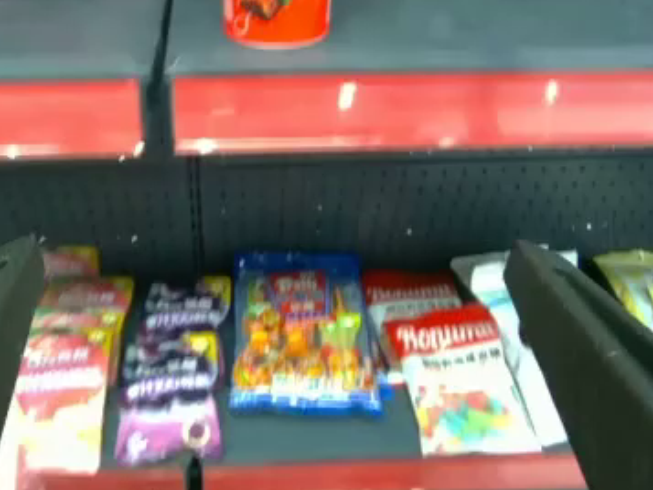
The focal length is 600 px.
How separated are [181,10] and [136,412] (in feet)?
1.32

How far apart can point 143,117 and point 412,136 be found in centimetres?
14.7

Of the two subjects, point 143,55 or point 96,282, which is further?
point 96,282

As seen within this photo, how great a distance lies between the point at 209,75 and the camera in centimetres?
31.7

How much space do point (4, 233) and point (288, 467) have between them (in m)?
0.46

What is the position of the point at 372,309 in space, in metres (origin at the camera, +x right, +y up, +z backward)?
(0.054, -0.081, -0.745)

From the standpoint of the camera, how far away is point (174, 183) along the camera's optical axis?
2.313 ft

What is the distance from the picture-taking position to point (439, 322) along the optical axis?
0.71 metres

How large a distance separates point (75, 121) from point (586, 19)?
304mm

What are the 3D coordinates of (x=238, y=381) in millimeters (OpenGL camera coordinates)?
(-94, -146, -624)

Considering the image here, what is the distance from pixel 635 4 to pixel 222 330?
49.4 centimetres

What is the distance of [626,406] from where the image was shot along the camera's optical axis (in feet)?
0.30

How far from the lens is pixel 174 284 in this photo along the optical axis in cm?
76.0

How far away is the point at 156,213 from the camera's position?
0.73 metres

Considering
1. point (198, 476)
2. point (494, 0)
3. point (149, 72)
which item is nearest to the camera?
point (149, 72)

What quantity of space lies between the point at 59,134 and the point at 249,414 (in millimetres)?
397

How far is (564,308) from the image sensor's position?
0.11m

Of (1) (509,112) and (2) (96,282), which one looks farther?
(2) (96,282)

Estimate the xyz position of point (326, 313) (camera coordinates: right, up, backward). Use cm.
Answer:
(-0.2, -8.2, -71.0)

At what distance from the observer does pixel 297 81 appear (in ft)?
1.06

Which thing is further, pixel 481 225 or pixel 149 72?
pixel 481 225

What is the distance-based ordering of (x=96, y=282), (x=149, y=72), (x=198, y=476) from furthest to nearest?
(x=96, y=282) → (x=198, y=476) → (x=149, y=72)

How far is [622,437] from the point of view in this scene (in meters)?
0.09
